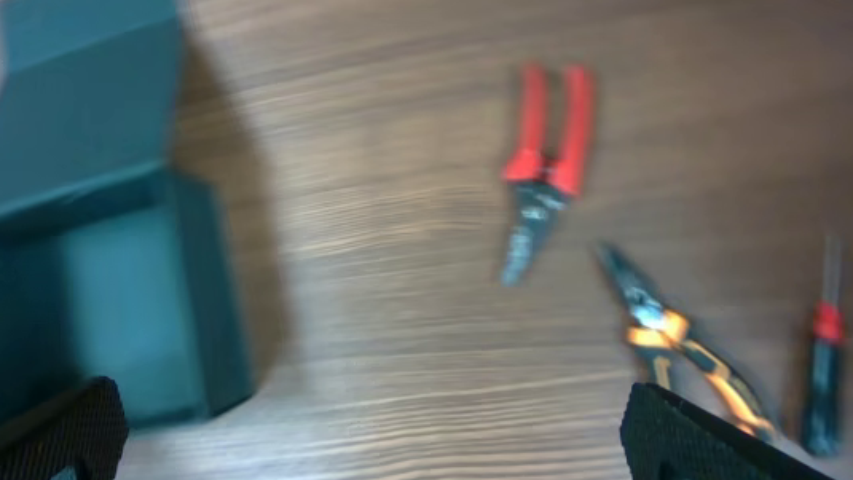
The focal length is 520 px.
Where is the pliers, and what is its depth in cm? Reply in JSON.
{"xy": [544, 177], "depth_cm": 38.4}
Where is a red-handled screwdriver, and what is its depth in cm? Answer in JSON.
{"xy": [820, 423], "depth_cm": 33.1}
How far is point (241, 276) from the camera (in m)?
0.429
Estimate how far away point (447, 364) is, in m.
0.393
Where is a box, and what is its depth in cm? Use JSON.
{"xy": [94, 287], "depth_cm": 45.1}
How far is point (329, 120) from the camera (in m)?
0.431
